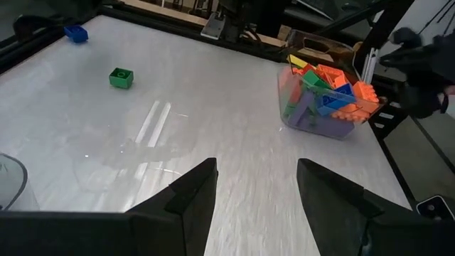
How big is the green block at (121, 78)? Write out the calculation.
Actual size ≈ 4.0 cm
Endpoints: (109, 76), (132, 80)
Apparent size = √((132 - 109)² + (80 - 76)²) = 23 px
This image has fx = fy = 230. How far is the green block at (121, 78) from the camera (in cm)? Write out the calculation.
Depth = focal length × actual size / apparent size = 230 × 4.0 / 23 = 40.0 cm
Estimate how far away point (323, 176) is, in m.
0.083
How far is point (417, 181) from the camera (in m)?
1.708
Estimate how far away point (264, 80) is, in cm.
56.9
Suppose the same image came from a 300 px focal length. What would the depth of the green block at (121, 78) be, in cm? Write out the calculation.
Depth = focal length × actual size / apparent size = 300 × 4.0 / 23 = 52.2 cm
